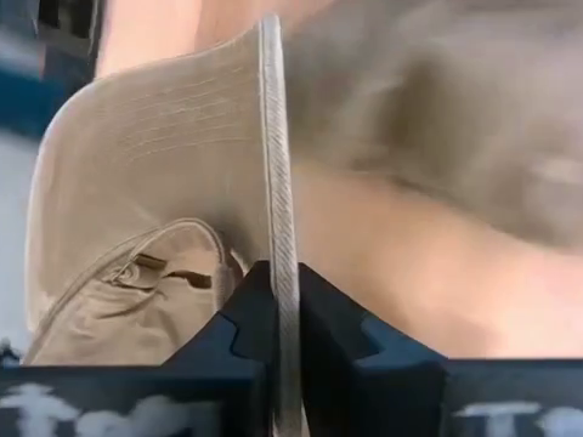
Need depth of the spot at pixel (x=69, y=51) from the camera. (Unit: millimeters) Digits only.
238
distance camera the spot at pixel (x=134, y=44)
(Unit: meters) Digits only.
0.245
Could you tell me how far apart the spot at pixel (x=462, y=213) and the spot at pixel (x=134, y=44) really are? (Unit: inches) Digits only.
8.8
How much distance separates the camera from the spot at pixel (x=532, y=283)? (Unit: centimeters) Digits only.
22.8
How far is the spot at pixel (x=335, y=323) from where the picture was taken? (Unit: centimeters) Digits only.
7.2
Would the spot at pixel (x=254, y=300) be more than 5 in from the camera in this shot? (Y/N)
N
